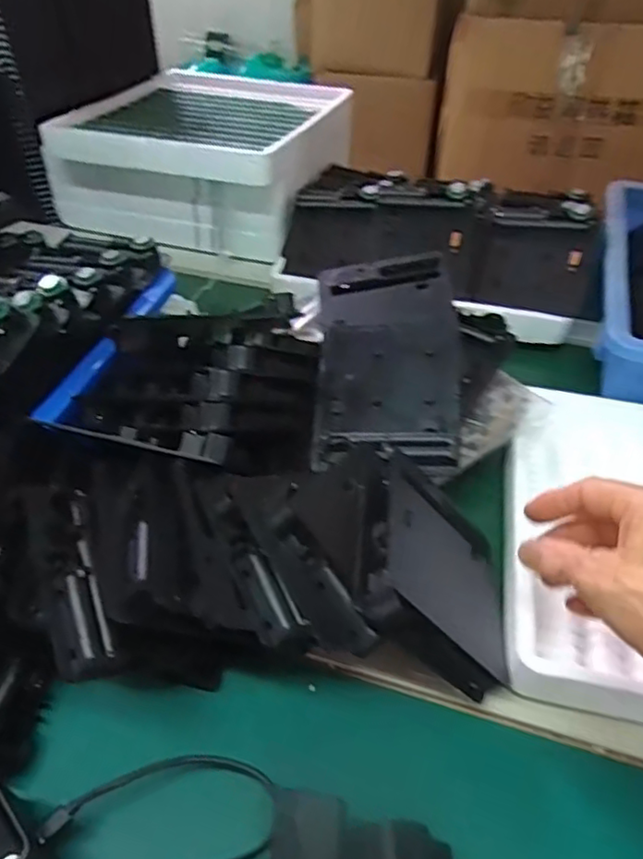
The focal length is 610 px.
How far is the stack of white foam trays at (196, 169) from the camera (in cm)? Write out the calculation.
Opposite edges: (40, 129), (346, 163)
Physical span ≈ 40.8 cm
Apparent span = sqrt((346 - 40)^2 + (163 - 129)^2) = 308 px
Distance = focal length * physical span / apparent span = 610 * 40.8 / 308 = 80.8 cm
